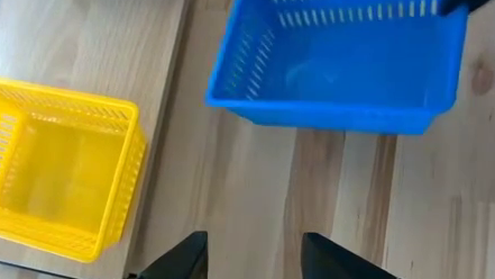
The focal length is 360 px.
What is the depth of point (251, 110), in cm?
29.0
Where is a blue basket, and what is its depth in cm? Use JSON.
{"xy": [339, 57], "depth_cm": 34.2}
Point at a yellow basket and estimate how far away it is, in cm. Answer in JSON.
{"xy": [31, 178], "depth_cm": 32.9}
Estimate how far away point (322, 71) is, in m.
0.343
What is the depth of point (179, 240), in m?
0.339
